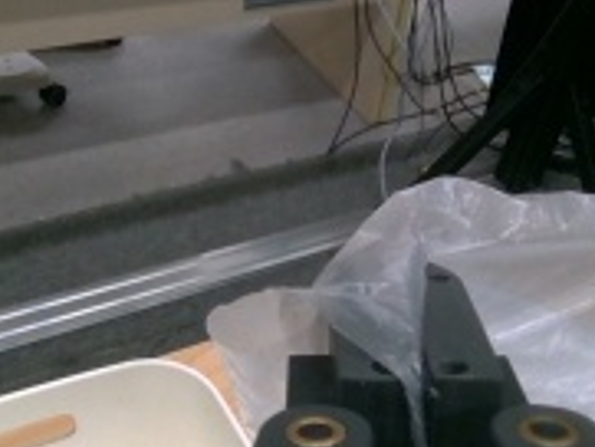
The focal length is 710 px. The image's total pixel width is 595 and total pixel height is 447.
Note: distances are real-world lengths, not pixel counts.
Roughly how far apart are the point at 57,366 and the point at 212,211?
467mm

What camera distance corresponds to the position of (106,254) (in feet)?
4.579

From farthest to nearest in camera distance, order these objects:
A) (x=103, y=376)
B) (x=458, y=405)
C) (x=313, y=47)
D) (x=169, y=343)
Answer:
(x=313, y=47), (x=169, y=343), (x=103, y=376), (x=458, y=405)

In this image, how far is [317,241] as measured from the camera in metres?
1.479

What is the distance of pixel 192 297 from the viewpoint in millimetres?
1352

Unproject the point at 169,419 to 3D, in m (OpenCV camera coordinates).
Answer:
(-0.066, 0.102, 0.365)

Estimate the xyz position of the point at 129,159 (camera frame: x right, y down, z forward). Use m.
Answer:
(-0.373, -0.141, 1.614)

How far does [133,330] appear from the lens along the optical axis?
128.1 cm

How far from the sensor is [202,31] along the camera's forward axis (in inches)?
81.71

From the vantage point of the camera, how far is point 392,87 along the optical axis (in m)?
1.754

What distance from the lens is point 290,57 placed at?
79.49 inches

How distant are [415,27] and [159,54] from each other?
69.6 centimetres

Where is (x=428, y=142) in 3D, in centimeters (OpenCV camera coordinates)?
(32.7, -19.7, 177.7)

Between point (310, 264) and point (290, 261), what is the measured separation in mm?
40

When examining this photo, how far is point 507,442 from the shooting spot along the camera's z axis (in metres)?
0.069

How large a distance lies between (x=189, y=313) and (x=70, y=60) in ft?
2.952

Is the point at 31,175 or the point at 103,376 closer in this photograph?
the point at 103,376

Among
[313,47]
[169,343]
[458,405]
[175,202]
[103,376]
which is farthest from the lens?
[313,47]

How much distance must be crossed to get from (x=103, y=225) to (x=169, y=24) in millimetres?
415

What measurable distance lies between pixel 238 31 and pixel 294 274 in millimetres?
967

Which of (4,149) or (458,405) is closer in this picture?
(458,405)

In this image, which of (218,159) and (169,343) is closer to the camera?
(169,343)

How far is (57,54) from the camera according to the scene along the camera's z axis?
6.255 ft
